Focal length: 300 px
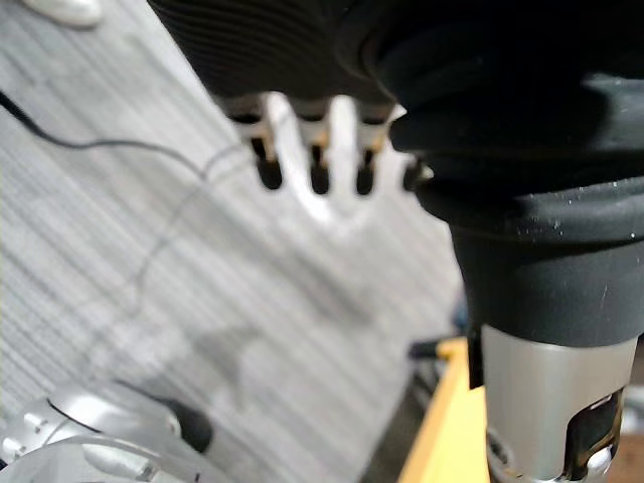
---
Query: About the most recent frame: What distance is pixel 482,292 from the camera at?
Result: About 6.7 cm from the camera.
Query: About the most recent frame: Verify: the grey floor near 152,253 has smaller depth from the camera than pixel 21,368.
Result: No
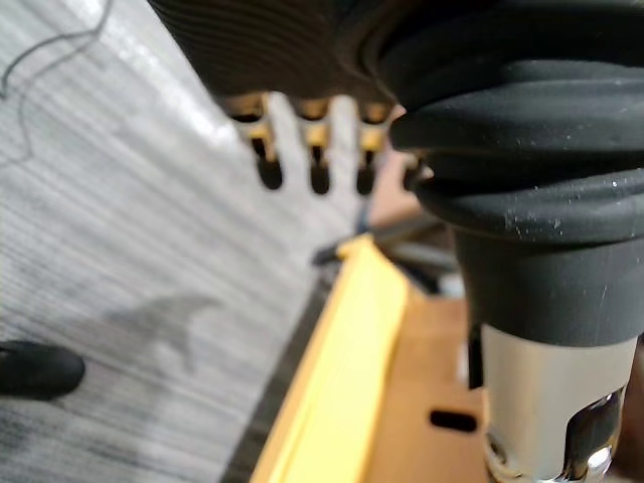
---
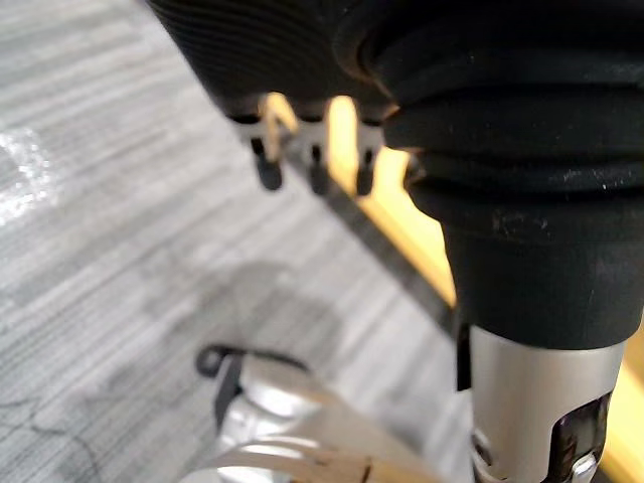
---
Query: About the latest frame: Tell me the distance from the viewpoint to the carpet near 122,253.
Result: 52.0 cm from the camera.
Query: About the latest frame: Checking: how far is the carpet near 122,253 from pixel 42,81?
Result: Roughly 37.7 cm in a straight line.
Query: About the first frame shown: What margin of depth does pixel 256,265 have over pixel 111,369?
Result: I'd say 17.4 cm.
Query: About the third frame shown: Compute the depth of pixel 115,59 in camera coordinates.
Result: Roughly 63.3 cm.
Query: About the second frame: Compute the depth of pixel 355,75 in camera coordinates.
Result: Depth: 7.9 cm.
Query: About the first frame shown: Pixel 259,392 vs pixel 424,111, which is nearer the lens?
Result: Pixel 424,111 is nearer.
